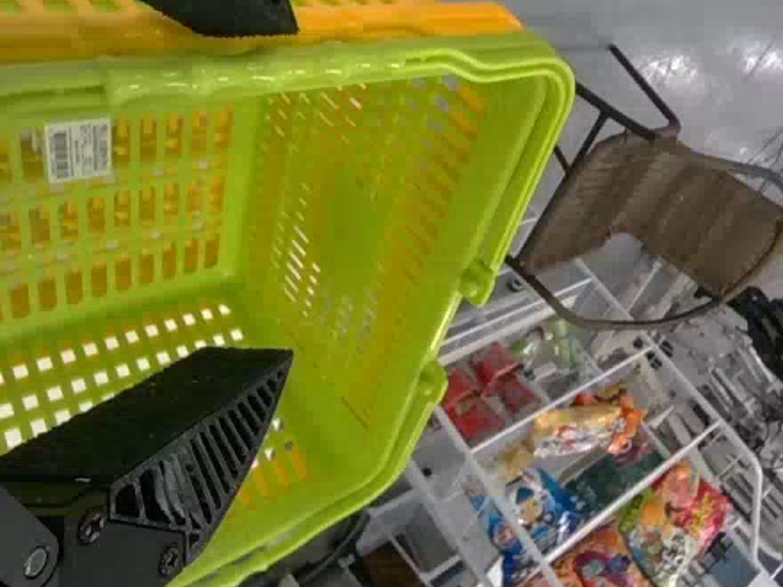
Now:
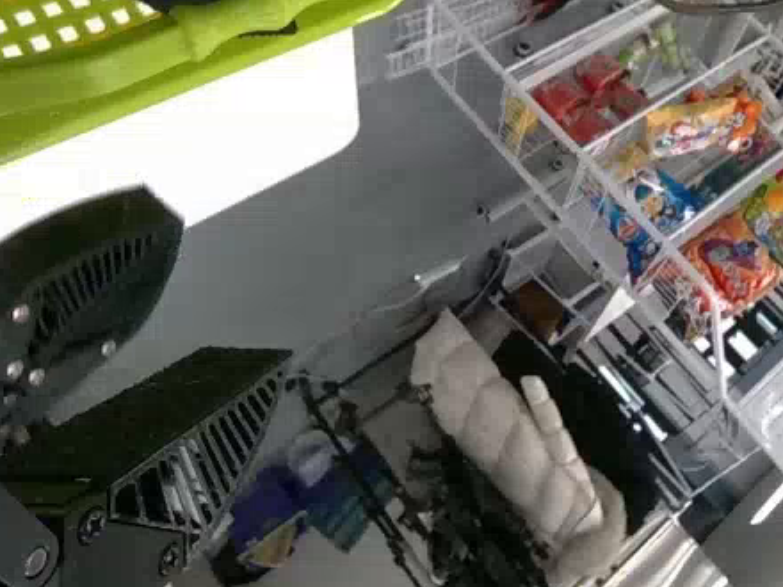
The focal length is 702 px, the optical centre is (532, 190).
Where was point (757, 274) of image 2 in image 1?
out of view
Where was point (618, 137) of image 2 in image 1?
[506, 438]
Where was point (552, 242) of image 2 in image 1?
[416, 503]
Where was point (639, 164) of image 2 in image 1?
[523, 464]
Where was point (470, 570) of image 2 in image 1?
out of view
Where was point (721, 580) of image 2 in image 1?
out of view
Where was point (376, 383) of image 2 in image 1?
out of view
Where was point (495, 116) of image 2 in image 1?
hidden
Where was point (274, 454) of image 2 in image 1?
out of view
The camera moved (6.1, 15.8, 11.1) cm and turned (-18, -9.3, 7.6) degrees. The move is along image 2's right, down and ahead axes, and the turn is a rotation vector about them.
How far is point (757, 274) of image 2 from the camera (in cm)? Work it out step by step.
Same point in image 1: out of view, so can't triangulate
Estimated depth ~ 169.8 cm
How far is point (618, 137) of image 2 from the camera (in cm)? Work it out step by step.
Same point in image 1: (506, 438)
Lens distortion: small
Corrected for the turn = (506, 438) rotated by (18, 9.3, -7.6) degrees = (637, 203)
Disparity in y = 203 - 137 = 66 px
Pixels from centre = 203 - 190 = 13 px
Depth = (focal length * move down - pixels from centre * move ahead) / disparity = (702 * 15.8 - 13 * 11.1) / 66 = (11091.6 - 144.3) / 66 = 10947.3 / 66 = 165.9 cm
